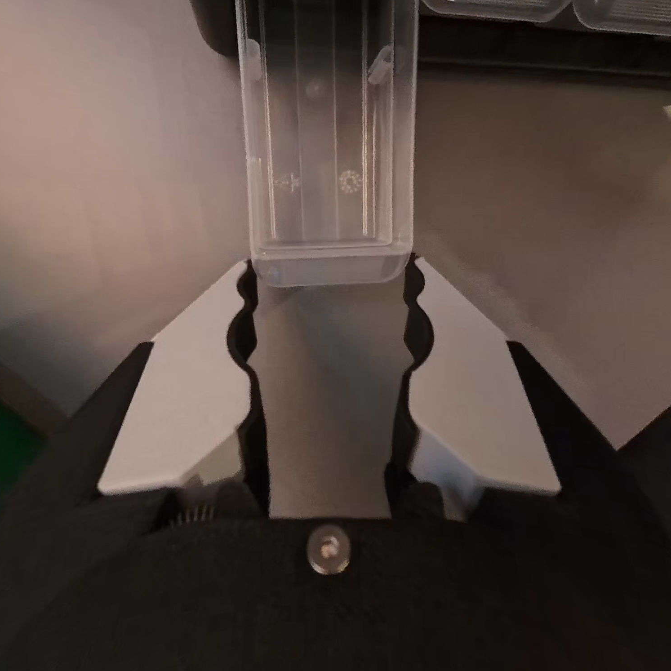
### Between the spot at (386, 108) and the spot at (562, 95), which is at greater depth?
spot at (562, 95)

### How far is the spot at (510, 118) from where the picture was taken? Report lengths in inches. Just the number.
6.8

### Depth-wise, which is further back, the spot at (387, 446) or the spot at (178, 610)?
spot at (387, 446)

